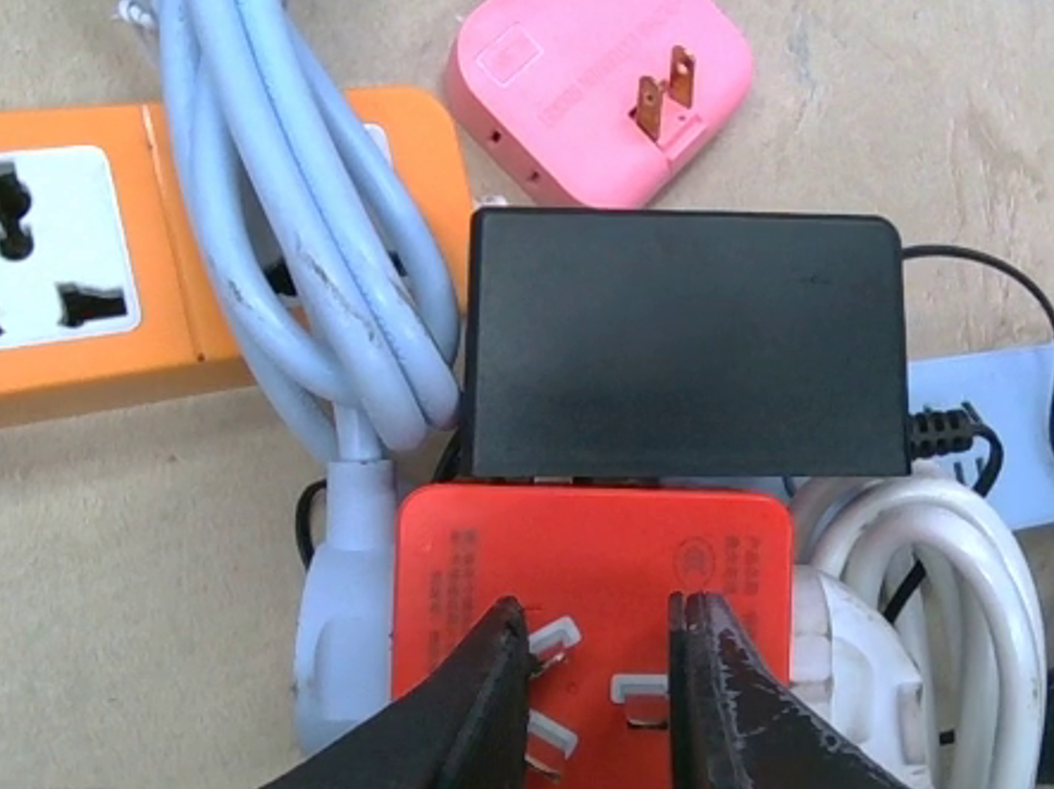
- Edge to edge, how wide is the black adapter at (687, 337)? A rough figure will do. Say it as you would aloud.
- Four centimetres
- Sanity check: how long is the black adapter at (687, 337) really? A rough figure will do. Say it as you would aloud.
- Seven centimetres
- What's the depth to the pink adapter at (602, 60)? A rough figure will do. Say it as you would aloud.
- Twenty-three centimetres
